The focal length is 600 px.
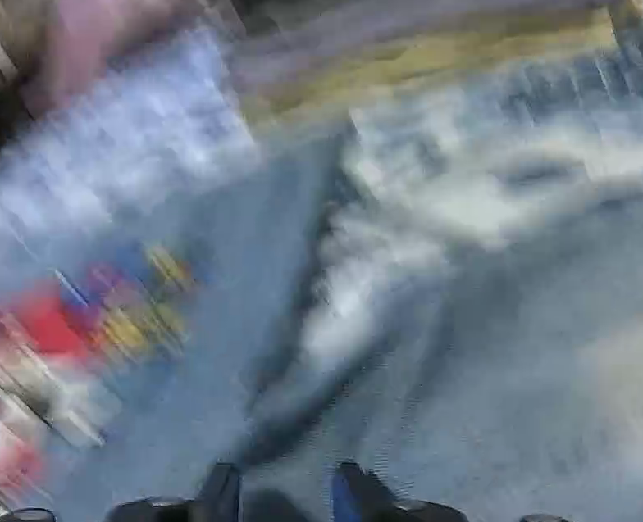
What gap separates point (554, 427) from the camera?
0.429 feet

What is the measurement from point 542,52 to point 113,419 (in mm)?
314

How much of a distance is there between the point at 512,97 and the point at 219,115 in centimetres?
31.1

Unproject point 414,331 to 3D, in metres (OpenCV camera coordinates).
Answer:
(0.028, 0.021, 0.180)

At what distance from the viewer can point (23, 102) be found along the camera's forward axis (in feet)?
6.389

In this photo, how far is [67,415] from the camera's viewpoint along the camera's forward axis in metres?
0.223

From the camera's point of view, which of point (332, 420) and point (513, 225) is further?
point (513, 225)

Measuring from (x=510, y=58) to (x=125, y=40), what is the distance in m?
1.083

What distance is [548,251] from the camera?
188 mm

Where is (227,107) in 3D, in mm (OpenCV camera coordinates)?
(-86, -144, 556)

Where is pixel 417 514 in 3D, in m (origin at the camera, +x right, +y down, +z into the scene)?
(0.015, 0.039, 0.088)

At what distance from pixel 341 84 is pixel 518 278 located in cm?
25.3

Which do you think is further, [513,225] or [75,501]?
[513,225]

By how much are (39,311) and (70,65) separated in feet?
3.944

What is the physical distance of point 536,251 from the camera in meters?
0.190

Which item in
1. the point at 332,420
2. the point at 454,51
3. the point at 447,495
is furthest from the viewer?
the point at 454,51

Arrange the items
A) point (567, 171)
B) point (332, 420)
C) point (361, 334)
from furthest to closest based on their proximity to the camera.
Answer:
1. point (567, 171)
2. point (361, 334)
3. point (332, 420)

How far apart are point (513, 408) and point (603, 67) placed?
0.233 m

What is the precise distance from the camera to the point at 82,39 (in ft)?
4.221

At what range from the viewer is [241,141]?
1.433 feet

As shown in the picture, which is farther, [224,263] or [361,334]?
[224,263]

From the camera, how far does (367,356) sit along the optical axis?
7.01 inches

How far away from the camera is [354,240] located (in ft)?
0.821
